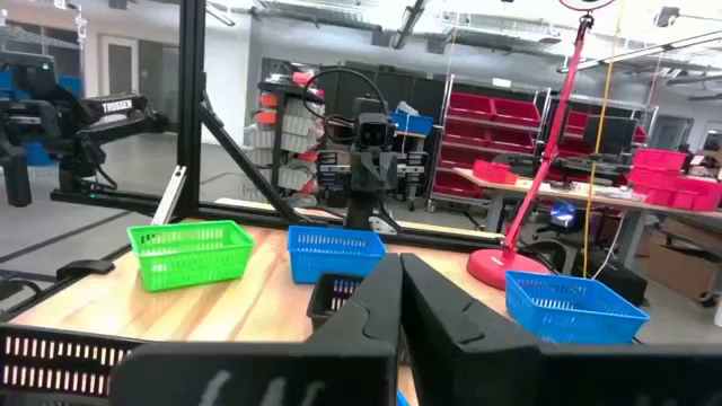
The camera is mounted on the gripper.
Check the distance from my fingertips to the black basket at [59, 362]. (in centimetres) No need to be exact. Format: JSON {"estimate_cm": 33}
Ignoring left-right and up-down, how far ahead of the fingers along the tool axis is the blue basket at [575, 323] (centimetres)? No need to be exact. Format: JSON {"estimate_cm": 28}
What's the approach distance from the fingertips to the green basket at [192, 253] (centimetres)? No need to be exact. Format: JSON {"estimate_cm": 32}
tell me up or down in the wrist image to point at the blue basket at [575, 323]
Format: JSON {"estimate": "down"}
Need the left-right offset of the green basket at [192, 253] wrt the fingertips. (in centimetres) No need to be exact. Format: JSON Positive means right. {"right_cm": -23}
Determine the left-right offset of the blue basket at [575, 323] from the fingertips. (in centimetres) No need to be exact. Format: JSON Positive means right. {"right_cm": 25}
